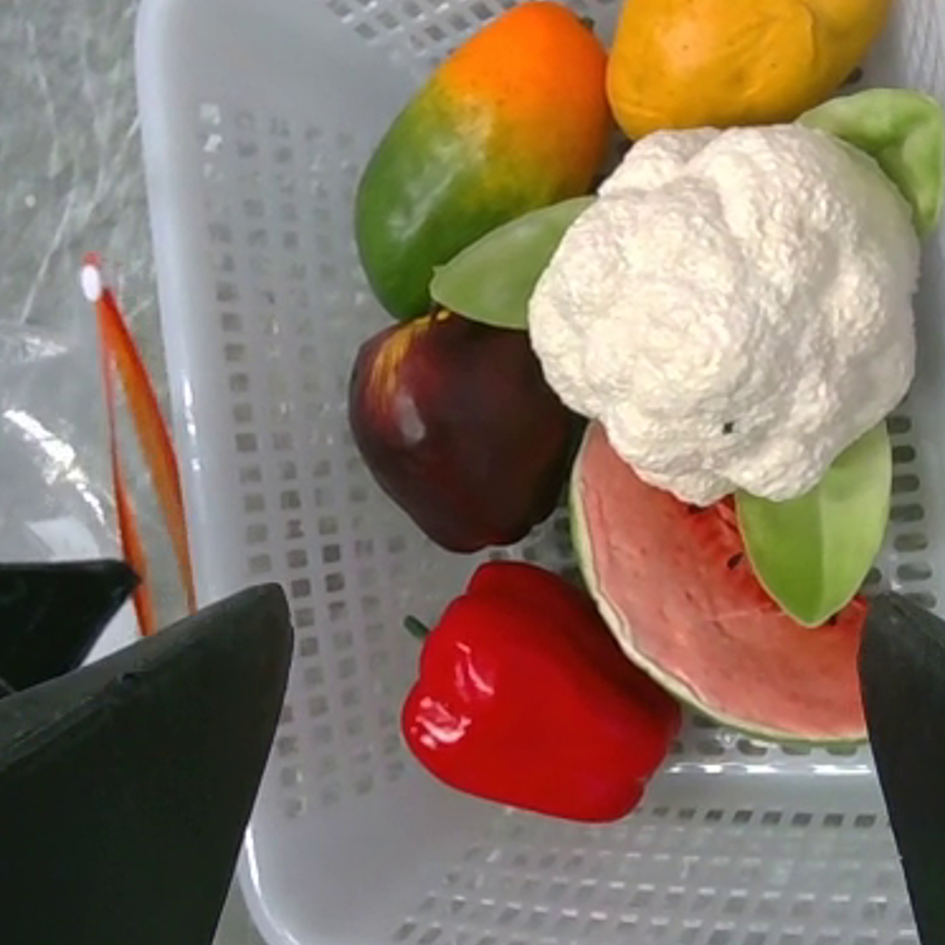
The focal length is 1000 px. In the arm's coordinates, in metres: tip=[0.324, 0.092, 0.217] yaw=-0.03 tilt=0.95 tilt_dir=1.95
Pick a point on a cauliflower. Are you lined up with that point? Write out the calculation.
Cauliflower: at (720, 315)
Spot straight below the gripper: (862, 535)
Offset right in the picture ≈ -0.022 m
Offset up in the picture ≈ 0.059 m
Picture right, in the arm's axes = (cos(yaw), sin(yaw)) = (cos(-0.03), sin(-0.03)) = (1.000, -0.030)
Picture up, in the arm's axes = (-sin(yaw), cos(yaw)) = (0.030, 1.000)
Move = offset right × picture right + offset up × picture up = -0.022 × (1.000, -0.030) + 0.059 × (0.030, 1.000) = (-0.020, 0.060) m
New position = tip + move = (0.324, 0.092) + (-0.020, 0.060) = (0.304, 0.152) m
Distance to move = √((-0.020)² + 0.060²) = 0.063 m
Lined up (within 0.02 m)? 0.063 ≥ 0.02, so no
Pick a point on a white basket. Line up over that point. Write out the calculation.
White basket: at (725, 931)
Spot straight below the gripper: (862, 535)
Offset right in the picture ≈ -0.030 m
Offset up in the picture ≈ -0.114 m
Picture right, in the arm's axes = (cos(yaw), sin(yaw)) = (cos(-0.03), sin(-0.03)) = (1.000, -0.030)
Picture up, in the arm's axes = (-sin(yaw), cos(yaw)) = (0.030, 1.000)
Move = offset right × picture right + offset up × picture up = -0.030 × (1.000, -0.030) + (-0.114) × (0.030, 1.000) = (-0.033, -0.113) m
New position = tip + move = (0.324, 0.092) + (-0.033, -0.113) = (0.291, -0.021) m
Distance to move = √((-0.033)² + (-0.113)²) = 0.118 m
Lined up before the move (within 0.02 m)? 0.118 ≥ 0.02, so no
